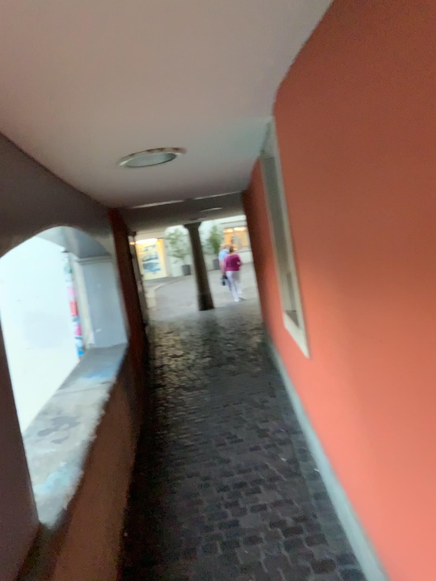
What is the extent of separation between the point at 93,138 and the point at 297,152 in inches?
36.5

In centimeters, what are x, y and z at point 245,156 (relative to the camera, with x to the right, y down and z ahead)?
(19, -88, 336)

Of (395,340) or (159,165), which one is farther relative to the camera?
(159,165)

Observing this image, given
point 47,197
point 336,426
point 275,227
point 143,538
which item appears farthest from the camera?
point 275,227

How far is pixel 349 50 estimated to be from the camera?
3.80ft

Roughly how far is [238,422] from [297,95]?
279 centimetres

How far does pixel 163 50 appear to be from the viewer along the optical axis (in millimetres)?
1348

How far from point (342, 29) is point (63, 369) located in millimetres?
3025

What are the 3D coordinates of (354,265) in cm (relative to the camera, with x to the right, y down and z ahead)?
(39, -5, 140)

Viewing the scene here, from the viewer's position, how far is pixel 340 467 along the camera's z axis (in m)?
2.04

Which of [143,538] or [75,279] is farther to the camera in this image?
[75,279]

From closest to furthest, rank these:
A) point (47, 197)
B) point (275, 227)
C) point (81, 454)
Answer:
point (81, 454) < point (47, 197) < point (275, 227)

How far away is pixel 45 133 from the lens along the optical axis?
1931 mm

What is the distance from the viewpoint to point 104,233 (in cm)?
439

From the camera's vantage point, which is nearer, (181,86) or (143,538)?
(181,86)

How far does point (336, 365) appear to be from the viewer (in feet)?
5.86

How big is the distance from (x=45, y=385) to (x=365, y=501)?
2110 mm

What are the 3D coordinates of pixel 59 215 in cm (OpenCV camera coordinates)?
(-93, -40, 287)

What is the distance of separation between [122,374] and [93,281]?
43.0 inches

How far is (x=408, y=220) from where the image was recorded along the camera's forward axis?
105cm

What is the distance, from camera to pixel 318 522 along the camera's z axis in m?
2.31

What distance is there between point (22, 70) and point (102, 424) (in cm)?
184

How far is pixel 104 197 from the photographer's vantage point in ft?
13.4
